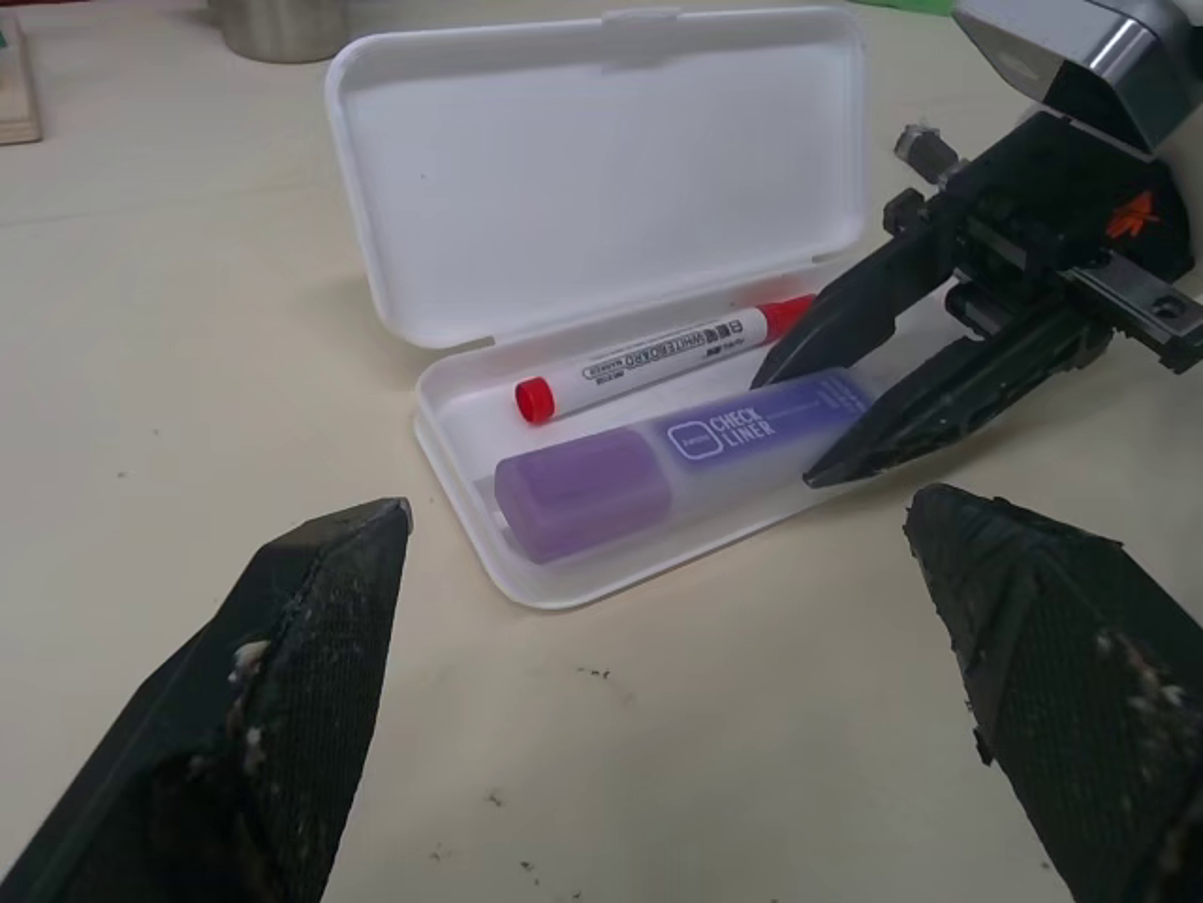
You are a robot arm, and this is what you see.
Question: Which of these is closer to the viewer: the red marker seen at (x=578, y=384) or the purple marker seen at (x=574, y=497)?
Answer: The purple marker, I think.

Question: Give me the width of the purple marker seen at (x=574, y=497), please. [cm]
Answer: Somewhere near 2.8 centimeters.

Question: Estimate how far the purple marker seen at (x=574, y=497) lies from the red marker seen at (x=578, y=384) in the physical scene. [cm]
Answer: That's roughly 6.6 centimeters.

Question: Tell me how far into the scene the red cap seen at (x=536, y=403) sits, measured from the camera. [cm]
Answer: Roughly 22.8 centimeters.

